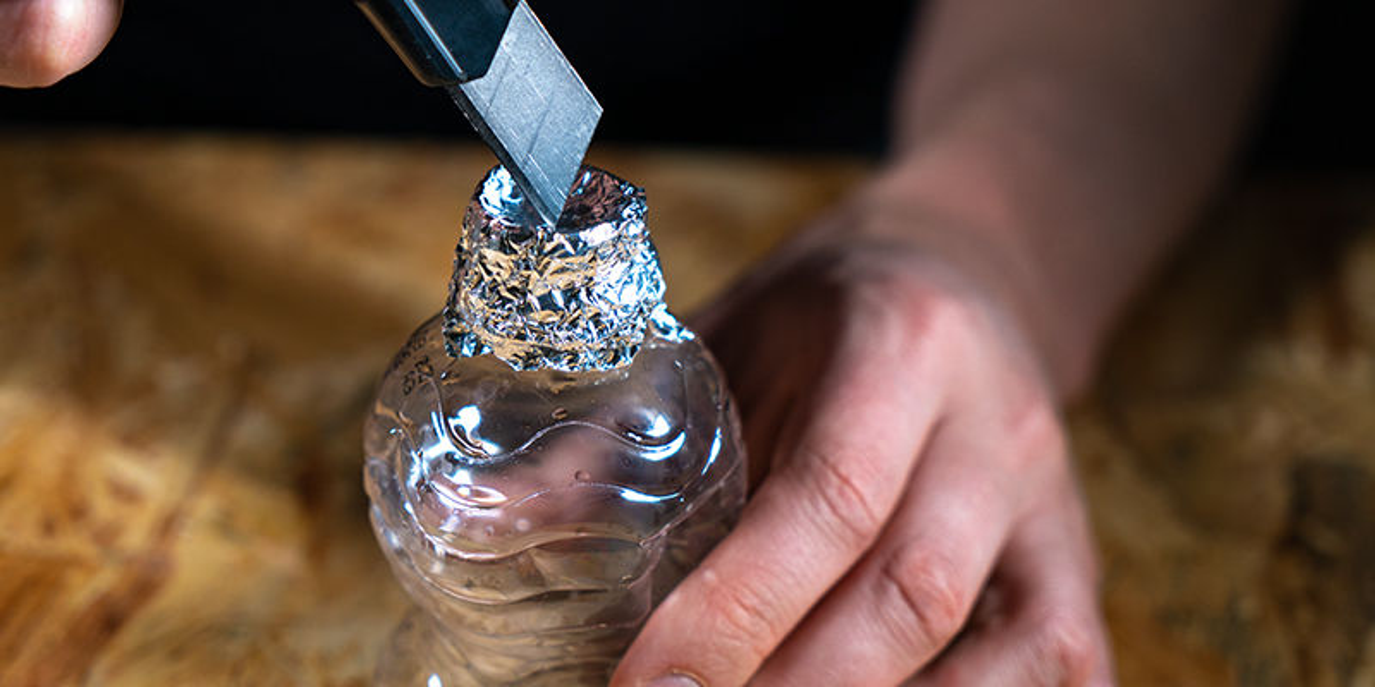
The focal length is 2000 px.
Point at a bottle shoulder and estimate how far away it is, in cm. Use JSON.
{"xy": [552, 440], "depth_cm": 33.7}
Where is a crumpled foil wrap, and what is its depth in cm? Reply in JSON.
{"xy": [557, 279], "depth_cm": 31.9}
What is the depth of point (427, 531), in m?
0.343
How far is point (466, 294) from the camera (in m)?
0.326
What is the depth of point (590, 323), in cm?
32.5
